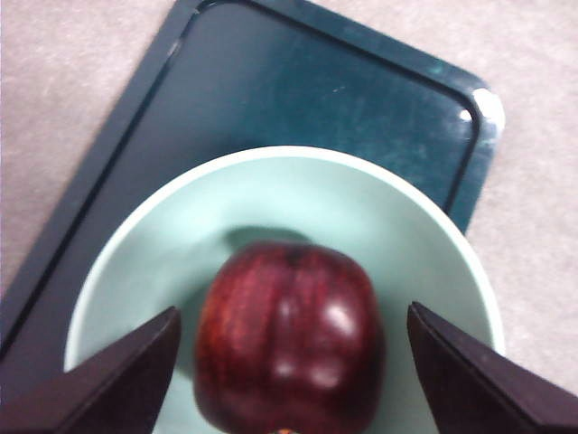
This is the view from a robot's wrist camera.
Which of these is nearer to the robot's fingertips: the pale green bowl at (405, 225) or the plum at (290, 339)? the plum
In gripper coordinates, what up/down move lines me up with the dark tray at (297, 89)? 5.9 centimetres up
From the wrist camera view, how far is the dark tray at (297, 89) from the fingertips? 11.6 centimetres
